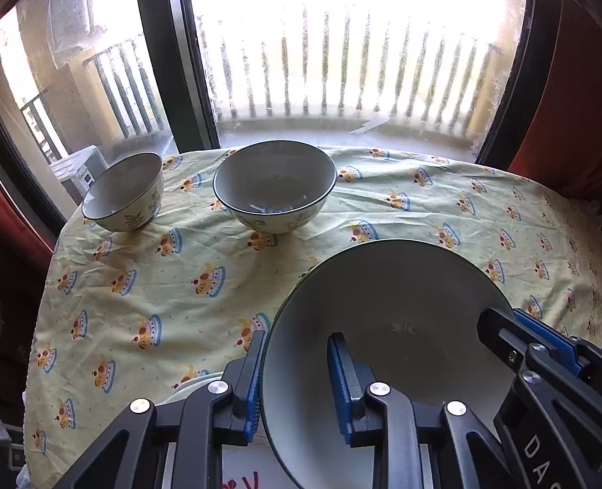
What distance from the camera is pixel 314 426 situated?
9.2 centimetres

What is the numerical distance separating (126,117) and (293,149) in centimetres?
240.5

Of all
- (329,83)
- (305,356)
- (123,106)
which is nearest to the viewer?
(305,356)

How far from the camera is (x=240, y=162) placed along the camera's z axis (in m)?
0.286

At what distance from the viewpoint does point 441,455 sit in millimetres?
49

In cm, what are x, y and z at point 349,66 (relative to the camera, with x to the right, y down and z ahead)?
(10.2, -38.1, 45.2)

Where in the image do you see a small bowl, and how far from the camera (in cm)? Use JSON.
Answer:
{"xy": [124, 191], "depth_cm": 30.4}

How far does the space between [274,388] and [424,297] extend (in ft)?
0.283

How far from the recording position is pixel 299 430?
0.085 meters

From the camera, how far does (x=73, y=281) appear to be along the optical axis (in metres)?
0.256

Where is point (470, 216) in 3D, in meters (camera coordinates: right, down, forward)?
(0.249, -0.048, 0.323)

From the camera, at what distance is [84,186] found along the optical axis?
1029mm

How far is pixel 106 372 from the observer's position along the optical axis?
0.635ft

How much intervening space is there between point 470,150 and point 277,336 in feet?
2.425

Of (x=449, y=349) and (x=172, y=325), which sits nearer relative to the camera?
(x=449, y=349)

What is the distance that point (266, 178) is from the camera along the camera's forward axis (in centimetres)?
29.9

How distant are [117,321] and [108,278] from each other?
6.6 centimetres

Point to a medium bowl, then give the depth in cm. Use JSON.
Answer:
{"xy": [275, 184], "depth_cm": 30.0}

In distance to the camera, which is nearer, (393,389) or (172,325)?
(393,389)
